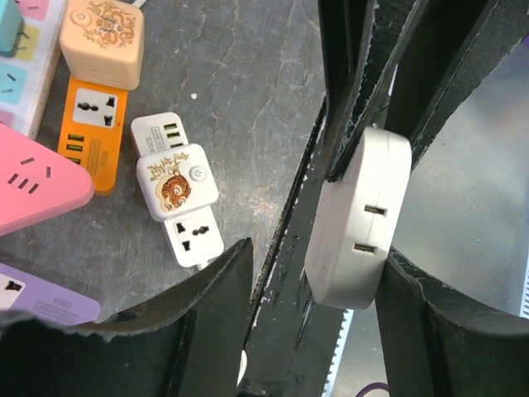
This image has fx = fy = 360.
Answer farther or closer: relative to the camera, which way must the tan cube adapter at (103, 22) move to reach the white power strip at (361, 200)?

Closer.

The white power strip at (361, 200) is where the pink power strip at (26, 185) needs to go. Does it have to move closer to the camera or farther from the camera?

Closer.

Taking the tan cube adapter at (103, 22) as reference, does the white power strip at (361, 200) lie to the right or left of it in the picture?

Right.

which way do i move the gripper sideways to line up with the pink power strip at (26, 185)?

Left.

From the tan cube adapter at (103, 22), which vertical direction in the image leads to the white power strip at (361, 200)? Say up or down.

Down.

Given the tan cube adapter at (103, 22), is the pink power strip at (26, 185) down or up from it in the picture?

Down.

